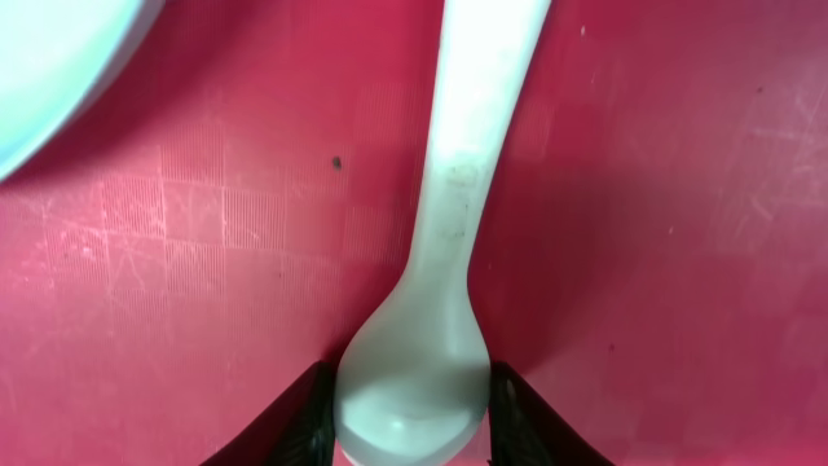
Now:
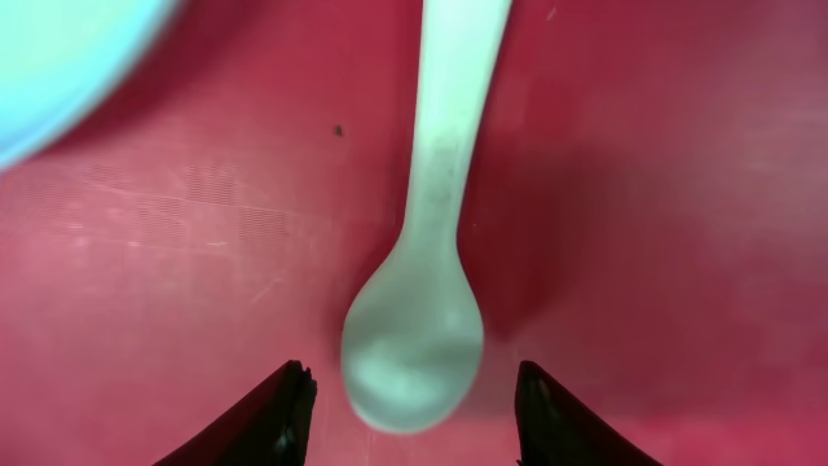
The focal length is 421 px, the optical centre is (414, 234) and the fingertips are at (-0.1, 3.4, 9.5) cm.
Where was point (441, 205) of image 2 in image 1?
[453, 240]
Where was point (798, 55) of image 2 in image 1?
out of view
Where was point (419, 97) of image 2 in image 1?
[432, 123]
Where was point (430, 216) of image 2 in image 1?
[438, 253]
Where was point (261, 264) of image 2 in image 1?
[250, 307]
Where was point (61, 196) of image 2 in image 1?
[28, 234]
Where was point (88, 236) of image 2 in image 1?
[60, 277]
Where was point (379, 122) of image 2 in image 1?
[383, 152]
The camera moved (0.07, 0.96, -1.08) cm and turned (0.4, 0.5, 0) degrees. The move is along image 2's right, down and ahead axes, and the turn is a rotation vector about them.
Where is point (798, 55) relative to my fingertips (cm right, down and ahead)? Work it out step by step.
In image 1: out of view, so can't triangulate
Depth by eye ≈ 9.1 cm
Right of the camera = (x - centre x) × depth / focal length = (798 - 414) × 9.1 / 421 = 8.3 cm
Down from the camera = (y - centre y) × depth / focal length = (55 - 234) × 9.1 / 421 = -3.9 cm
From the fingertips = (right, down, depth) - fingertips = (8.3, -3.9, 9.1) - (-0.1, 3.4, 9.5) = (8.4, -7.3, -0.4) cm
Between the fingers? no
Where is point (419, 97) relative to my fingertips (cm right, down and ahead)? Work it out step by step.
In image 1: (432, 123)
Lens distortion: small
With the camera's turn undone = (432, 123) rotated by (-0.4, -0.5, 0) degrees = (428, 126)
Shift in y = 126 - 97 = 29 px
Pixels from centre = 126 - 234 = -108 px
Depth = (focal length × move down - pixels from centre × move ahead) / shift = (421 × 0.96 - (-108) × (-1.08)) / 29 = (404.16 - 116.64) / 29 = 287.52 / 29 = 9.9 cm
Right of the camera = (x - centre x) × depth / focal length = (419 - 414) × 9.9 / 421 = 0.1 cm
Down from the camera = (y - centre y) × depth / focal length = (97 - 234) × 9.9 / 421 = -3.2 cm
From the fingertips = (right, down, depth) - fingertips = (0.1, -3.2, 9.9) - (-0.1, 3.4, 9.5) = (0.2, -6.6, 0.4) cm
Between the fingers? no
